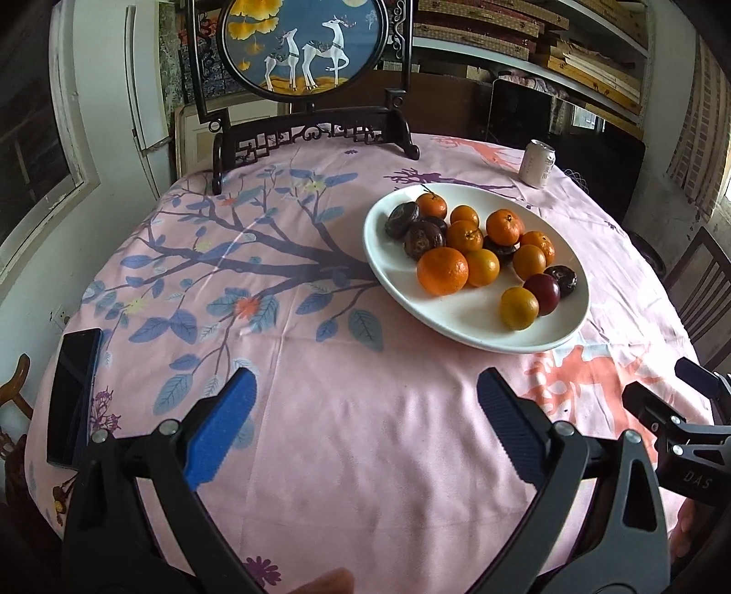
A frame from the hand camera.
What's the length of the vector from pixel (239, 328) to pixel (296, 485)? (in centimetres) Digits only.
13.9
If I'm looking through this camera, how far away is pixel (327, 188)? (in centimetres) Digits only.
38.5
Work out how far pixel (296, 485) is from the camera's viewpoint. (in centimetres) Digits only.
14.4
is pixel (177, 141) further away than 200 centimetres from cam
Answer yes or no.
No
